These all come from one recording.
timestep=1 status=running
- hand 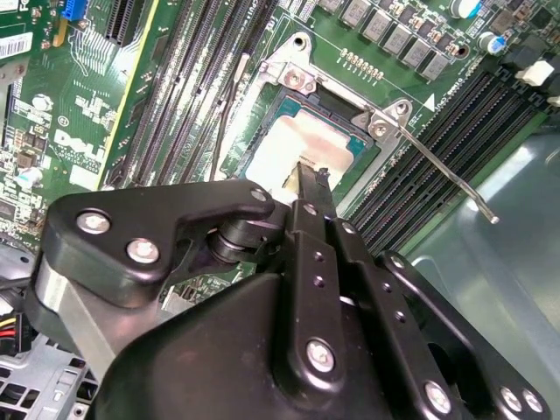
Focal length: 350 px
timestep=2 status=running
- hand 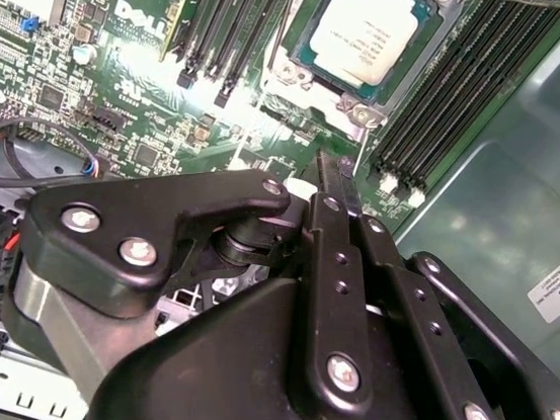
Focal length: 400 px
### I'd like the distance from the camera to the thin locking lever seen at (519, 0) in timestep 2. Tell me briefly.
Roughly 147 mm from the viewpoint.

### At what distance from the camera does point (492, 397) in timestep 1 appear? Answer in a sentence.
The camera is 78 mm from point (492, 397) in timestep 1.

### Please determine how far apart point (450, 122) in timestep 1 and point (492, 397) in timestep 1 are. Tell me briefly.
About 120 mm.

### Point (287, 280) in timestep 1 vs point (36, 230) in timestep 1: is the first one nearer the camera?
yep

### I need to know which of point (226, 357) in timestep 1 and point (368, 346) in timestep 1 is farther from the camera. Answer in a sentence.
Point (368, 346) in timestep 1 is further.

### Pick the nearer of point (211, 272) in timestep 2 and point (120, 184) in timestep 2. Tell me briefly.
Point (120, 184) in timestep 2.

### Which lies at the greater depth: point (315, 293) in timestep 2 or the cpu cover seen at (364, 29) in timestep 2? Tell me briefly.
Looks like the cpu cover seen at (364, 29) in timestep 2.

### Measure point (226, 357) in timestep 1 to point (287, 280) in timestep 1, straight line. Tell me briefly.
27 mm

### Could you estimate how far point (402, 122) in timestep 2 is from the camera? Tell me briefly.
223 mm or so.

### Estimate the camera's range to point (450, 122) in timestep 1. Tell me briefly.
159 mm, roughly.

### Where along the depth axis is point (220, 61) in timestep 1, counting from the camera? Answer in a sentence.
It's 150 mm away.

